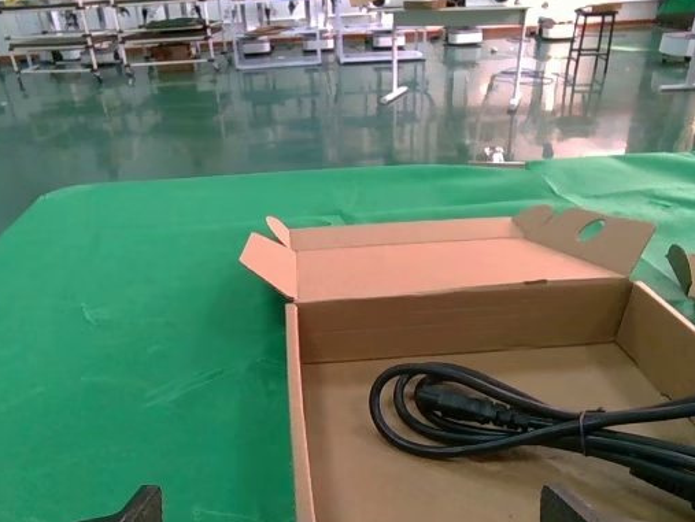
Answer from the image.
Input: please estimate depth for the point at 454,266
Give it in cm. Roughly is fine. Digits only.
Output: 43
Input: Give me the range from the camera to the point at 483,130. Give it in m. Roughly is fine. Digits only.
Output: 3.11
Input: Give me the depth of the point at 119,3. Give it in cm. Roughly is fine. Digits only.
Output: 424
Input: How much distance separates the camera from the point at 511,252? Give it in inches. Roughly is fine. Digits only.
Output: 18
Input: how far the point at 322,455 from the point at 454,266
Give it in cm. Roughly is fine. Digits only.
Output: 19
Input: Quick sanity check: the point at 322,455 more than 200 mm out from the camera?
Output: Yep.
